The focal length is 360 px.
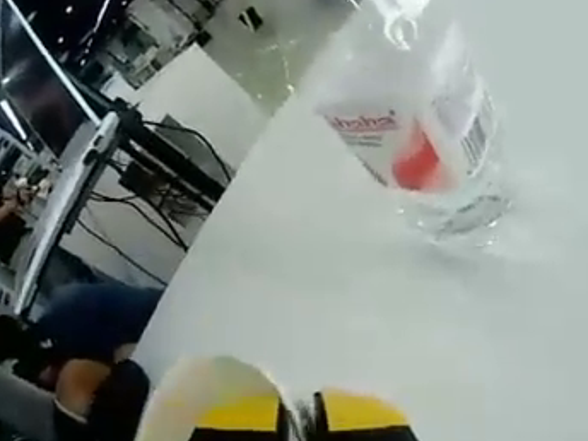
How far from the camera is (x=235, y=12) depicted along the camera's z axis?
422.9 cm

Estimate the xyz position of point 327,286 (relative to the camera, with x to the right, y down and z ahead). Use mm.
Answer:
(21, 41, 221)

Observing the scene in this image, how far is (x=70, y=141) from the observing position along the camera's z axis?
442mm

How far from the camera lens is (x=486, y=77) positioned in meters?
0.23

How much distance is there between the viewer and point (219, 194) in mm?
675

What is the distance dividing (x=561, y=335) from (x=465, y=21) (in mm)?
299

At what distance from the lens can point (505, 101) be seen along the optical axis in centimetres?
20.4

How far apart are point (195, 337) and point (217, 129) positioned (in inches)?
62.23

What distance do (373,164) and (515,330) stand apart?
0.316 ft

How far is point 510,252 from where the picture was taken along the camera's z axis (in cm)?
15.4

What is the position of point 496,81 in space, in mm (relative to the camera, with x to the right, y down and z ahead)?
(145, -103, 219)

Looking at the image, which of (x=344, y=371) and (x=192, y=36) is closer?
(x=344, y=371)

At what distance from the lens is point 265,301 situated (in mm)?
251

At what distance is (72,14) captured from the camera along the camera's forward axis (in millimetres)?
3775

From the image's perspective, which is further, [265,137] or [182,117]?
[182,117]

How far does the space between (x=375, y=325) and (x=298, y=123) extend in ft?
0.82

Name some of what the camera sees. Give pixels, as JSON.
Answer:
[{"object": "cup", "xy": [195, 411]}]

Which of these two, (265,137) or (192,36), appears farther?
(192,36)
